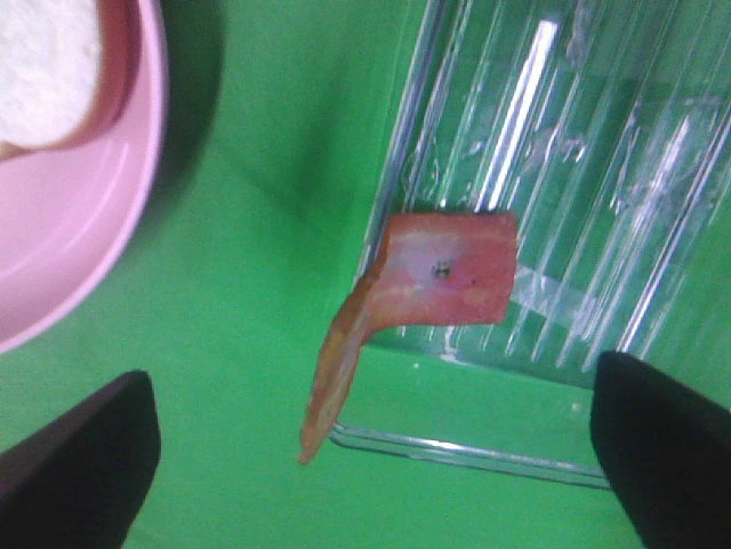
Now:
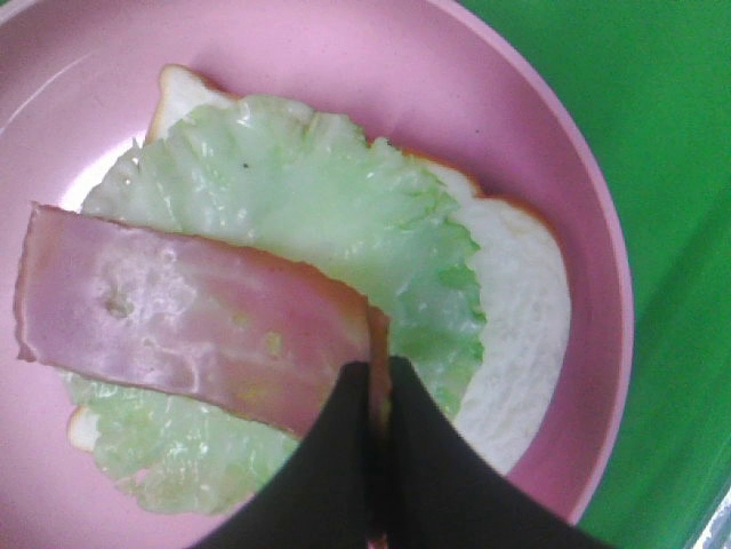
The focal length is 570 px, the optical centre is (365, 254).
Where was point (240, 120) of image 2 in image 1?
out of view
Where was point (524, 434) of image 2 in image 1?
[83, 49]
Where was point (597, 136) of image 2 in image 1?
out of view
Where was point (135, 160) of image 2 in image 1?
out of view
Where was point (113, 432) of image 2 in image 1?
out of view
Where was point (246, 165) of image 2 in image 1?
out of view
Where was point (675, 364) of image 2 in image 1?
out of view
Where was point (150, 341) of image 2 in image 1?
out of view
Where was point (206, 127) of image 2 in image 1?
out of view
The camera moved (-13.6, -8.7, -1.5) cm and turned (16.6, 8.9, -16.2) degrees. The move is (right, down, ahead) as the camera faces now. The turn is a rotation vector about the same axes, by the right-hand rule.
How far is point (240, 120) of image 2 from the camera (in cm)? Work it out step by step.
Same point in image 1: out of view, so can't triangulate
Depth by eye ≈ 15.0 cm
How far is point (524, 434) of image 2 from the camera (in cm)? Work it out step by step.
Same point in image 1: (83, 49)
Lens distortion: small
With the camera's turn undone = (83, 49) rotated by (-16.6, -8.9, 16.2) degrees = (41, 130)
Disparity in x = 41 - 524 = -483 px
Pixels from centre = 41 - 365 = -324 px
Depth = (focal length × move right - pixels from centre × move ahead) / disparity = (570 × (-13.6) - (-324) × (-1.5)) / (-483) = (-7752 - 486) / (-483) = -8238 / (-483) = 17.1 cm
